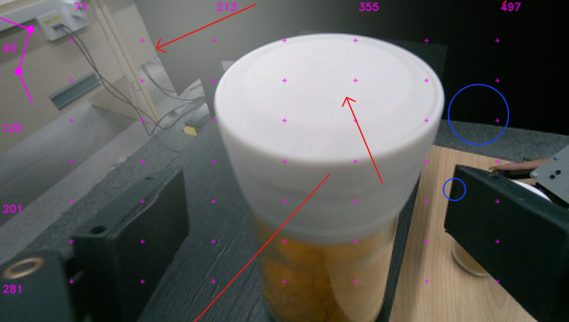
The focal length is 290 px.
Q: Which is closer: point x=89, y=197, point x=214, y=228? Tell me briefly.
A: Closer: point x=214, y=228
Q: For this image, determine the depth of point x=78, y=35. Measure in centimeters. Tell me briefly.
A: It's about 118.0 centimetres away.
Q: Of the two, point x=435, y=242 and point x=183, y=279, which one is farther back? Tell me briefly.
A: That would be point x=435, y=242.
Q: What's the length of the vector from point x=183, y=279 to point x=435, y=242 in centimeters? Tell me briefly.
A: Close to 33.7 centimetres.
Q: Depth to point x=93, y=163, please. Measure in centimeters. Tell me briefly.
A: Roughly 169.3 centimetres.
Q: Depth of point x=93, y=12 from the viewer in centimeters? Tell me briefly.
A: Roughly 119.7 centimetres.
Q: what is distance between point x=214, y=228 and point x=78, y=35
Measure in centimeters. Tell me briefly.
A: I get 133.2 centimetres.
